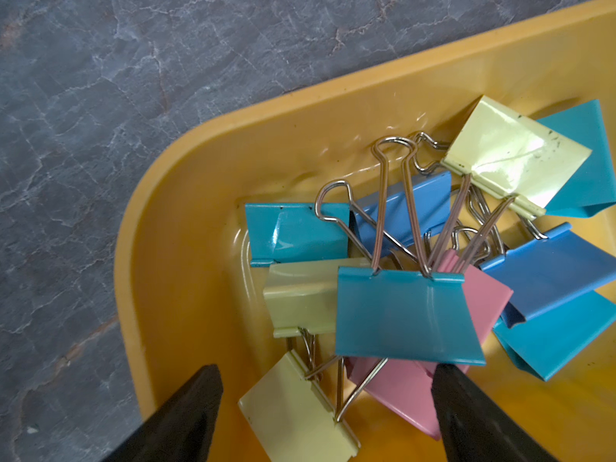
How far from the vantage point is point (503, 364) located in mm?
141

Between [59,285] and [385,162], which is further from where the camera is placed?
[59,285]

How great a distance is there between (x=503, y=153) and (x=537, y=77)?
0.109ft

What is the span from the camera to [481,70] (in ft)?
0.305

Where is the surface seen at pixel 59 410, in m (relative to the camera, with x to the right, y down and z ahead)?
(-0.140, 0.095, 0.158)

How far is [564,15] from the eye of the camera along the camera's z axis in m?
0.081

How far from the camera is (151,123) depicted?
0.160m

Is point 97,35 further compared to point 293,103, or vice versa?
point 97,35

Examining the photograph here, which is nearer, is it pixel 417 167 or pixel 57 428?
pixel 417 167

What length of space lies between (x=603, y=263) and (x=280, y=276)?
14.7cm

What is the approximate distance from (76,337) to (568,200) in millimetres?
273

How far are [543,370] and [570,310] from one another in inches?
1.22

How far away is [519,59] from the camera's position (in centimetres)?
9.2

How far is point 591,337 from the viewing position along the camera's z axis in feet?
0.371

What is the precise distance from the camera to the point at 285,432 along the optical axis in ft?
0.384

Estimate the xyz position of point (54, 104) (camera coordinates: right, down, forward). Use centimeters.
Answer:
(-14.8, -7.0, 16.3)

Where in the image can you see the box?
(152, 247)

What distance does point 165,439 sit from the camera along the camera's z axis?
68mm
